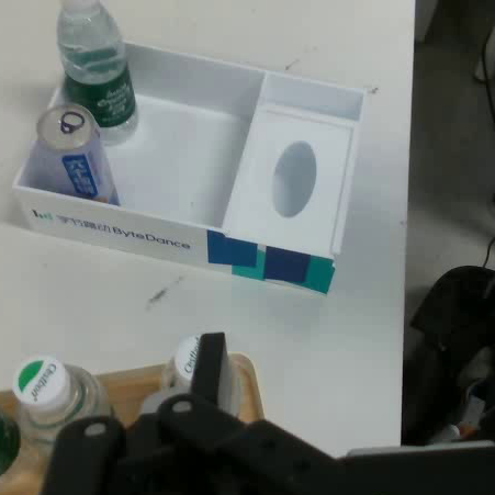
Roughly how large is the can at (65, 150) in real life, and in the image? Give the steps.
Real span ≈ 8.3 cm
Endpoints: (53, 108), (80, 196)
Apparent span = √((80 − 53)² + (196 − 108)²) = 92 px
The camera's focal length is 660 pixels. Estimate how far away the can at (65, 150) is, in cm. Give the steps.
Depth = focal length × real span ÷ apparent span = 660 × 8.3 ÷ 92 = 59.5 cm
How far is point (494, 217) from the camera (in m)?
1.548
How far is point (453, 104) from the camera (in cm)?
170.4
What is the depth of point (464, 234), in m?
1.522
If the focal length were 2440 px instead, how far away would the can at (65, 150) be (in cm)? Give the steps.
Depth = focal length × real span ÷ apparent span = 2440 × 8.3 ÷ 92 = 220.1 cm
